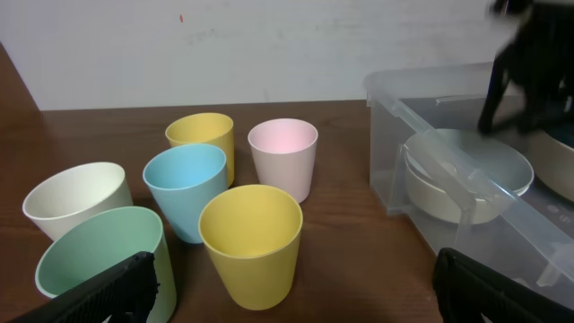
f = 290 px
To drag a cursor across this photo from the yellow cup at (252, 216) to the green cup at (122, 232), which way would you move the mouse, left or right? Return JSON.
=> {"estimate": "left"}
Which object has less sideways clearance from the picture's right border, the yellow cup at (252, 216) or the green cup at (122, 232)? Return JSON.
=> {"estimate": "the yellow cup"}
Of right or left, which half of the picture lacks the part of the small white bowl at (497, 157)? Return JSON.
=> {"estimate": "left"}
To grab the container at (423, 100), should the gripper move toward the left or right side of the image? Return JSON.
=> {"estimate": "right"}
